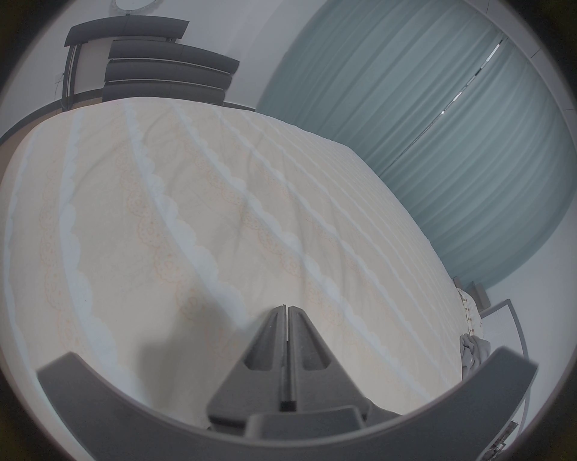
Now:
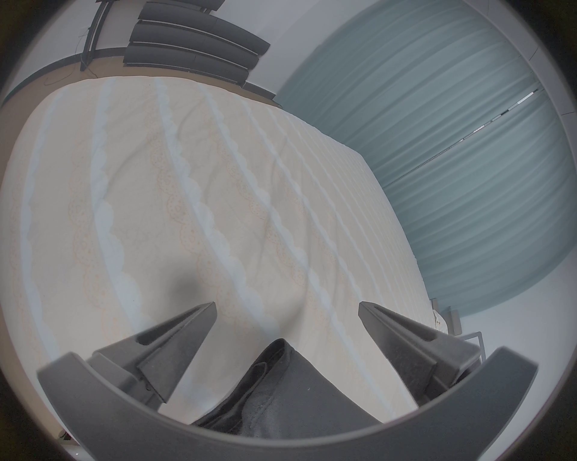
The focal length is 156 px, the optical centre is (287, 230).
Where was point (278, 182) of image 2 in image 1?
[255, 170]
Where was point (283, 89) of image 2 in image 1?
[261, 102]
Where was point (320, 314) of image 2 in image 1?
[328, 310]
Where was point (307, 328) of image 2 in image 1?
hidden
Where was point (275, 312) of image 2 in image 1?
[263, 312]
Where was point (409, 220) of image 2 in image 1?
[413, 202]
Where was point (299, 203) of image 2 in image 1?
[283, 188]
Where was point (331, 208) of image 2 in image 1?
[323, 192]
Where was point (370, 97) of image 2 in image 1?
[347, 90]
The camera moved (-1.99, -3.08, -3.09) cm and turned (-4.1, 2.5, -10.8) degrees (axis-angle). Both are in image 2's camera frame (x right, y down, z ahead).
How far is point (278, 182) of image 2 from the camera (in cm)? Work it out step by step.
Match in image 1: (255, 170)
Lens distortion: small
Without the rotation = (255, 170) rotated by (4.1, -2.5, 10.8) degrees = (260, 150)
Shift in y = 150 − 182 = -32 px
Pixels from centre = 150 − 230 = -80 px
Depth = (focal length × move down − pixels from centre × move ahead) ÷ shift = (156 × (-3.08) − (-80) × (-3.09)) ÷ (-32) = (-480.48 − 247.2) ÷ (-32) = -727.68 ÷ (-32) = 22.7 cm
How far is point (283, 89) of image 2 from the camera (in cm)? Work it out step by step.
Match in image 1: (261, 102)
Lens distortion: too large to triangulate
Estimated depth ≈ 160.5 cm
